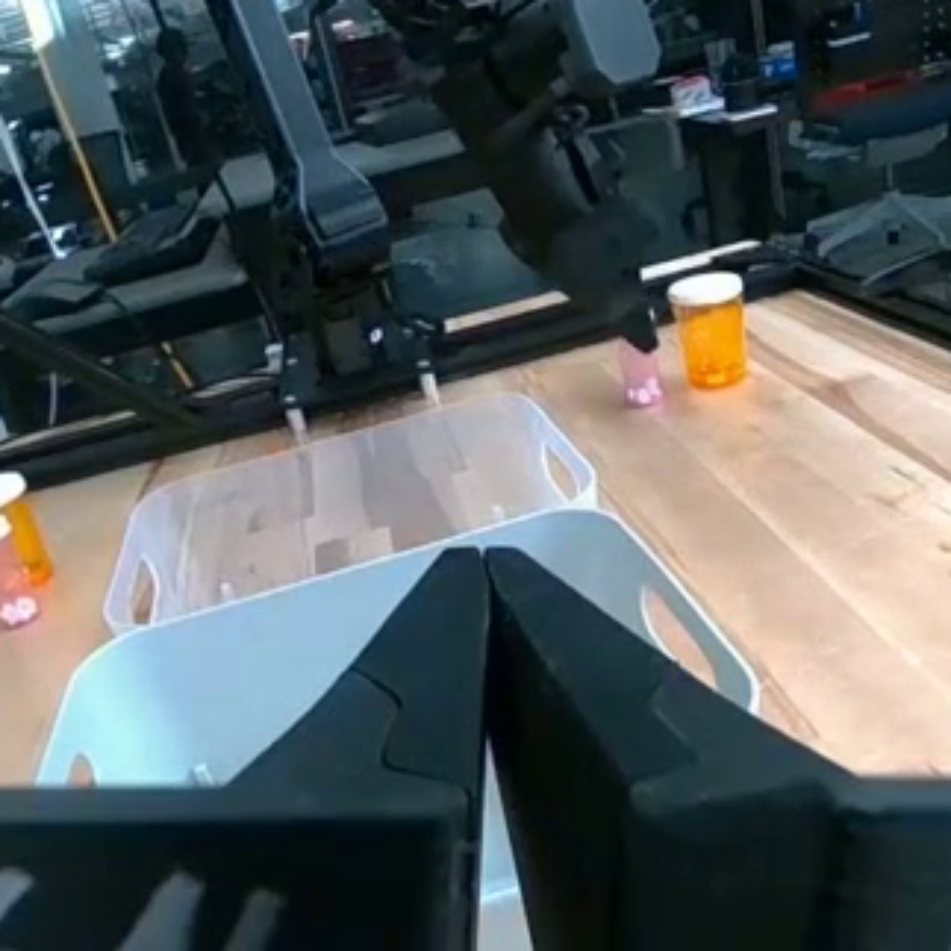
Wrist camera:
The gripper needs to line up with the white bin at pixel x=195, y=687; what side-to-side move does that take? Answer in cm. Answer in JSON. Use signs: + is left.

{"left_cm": 8.5}

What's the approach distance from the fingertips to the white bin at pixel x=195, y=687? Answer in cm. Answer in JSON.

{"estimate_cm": 18.8}

